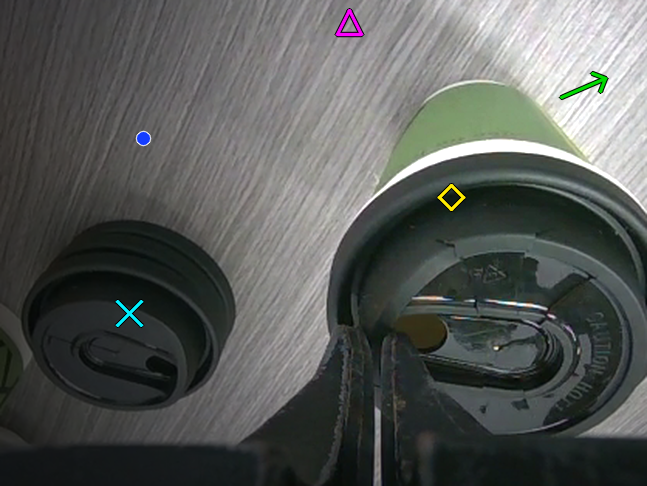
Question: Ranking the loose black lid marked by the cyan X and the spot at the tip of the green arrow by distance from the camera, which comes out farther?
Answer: The loose black lid marked by the cyan X.

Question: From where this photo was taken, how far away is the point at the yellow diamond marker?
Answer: Roughly 134 millimeters.

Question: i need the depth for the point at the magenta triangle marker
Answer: Roughly 234 millimeters.

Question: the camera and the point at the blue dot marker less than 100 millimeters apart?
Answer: Nope.

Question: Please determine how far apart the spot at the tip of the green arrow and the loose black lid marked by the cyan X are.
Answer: Roughly 216 millimeters.

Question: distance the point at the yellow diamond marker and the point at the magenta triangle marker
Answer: Roughly 125 millimeters.

